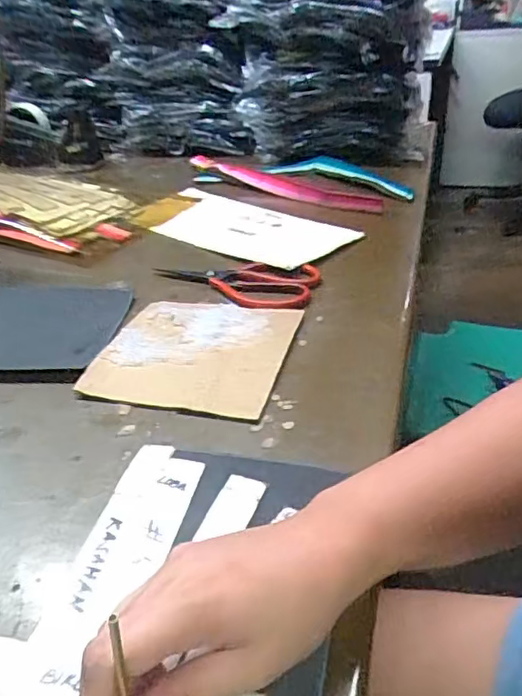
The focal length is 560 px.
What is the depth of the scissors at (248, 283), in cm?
58.9
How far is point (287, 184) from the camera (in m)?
0.82
